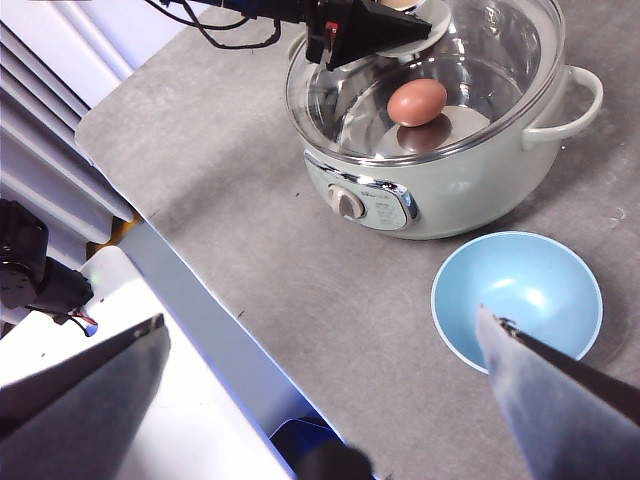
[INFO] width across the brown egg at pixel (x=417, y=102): 55 millimeters
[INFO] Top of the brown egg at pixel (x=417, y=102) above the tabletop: 101 millimeters
